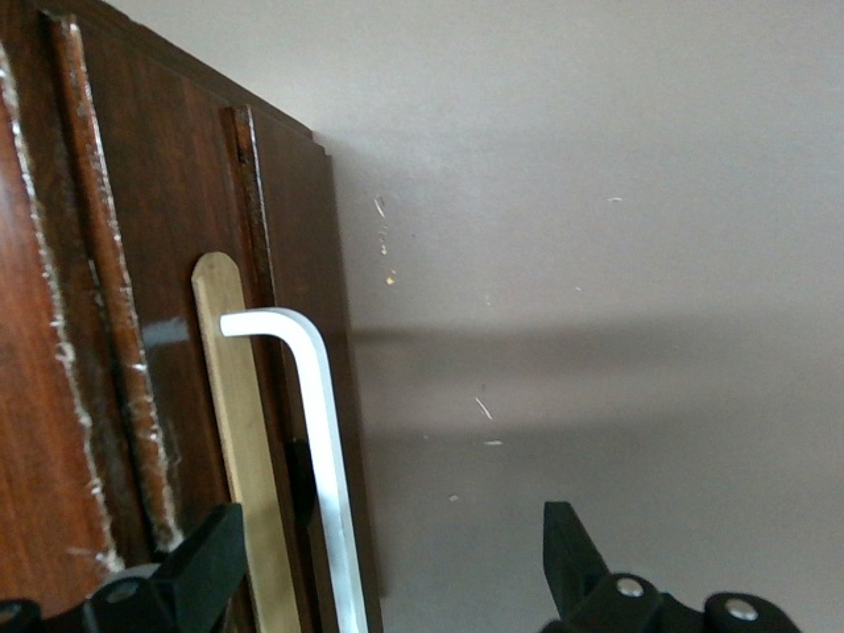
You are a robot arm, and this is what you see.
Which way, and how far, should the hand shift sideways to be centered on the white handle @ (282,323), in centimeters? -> Left: 3.7 cm
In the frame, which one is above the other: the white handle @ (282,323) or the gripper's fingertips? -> The white handle @ (282,323)
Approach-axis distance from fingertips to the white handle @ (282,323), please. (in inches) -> 0.4 in
